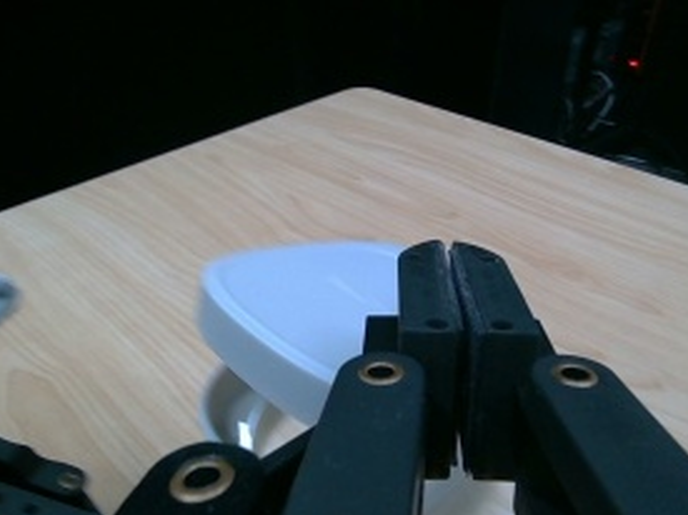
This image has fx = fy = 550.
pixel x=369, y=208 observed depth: 0.438 meters
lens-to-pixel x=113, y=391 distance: 0.303 meters
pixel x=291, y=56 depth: 1.192 meters
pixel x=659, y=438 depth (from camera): 0.055 meters
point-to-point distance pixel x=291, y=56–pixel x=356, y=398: 1.216 meters
